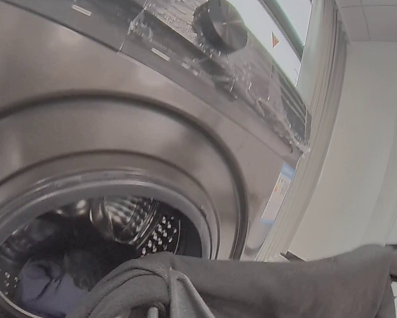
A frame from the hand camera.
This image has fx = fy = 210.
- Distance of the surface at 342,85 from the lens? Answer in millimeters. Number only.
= 2347
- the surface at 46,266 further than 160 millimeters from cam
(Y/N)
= Y
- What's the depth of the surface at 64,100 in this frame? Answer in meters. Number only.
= 0.13
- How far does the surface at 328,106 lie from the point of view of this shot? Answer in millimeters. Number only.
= 2027
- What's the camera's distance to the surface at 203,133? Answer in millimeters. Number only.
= 221
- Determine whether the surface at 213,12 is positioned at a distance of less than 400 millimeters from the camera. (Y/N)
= Y
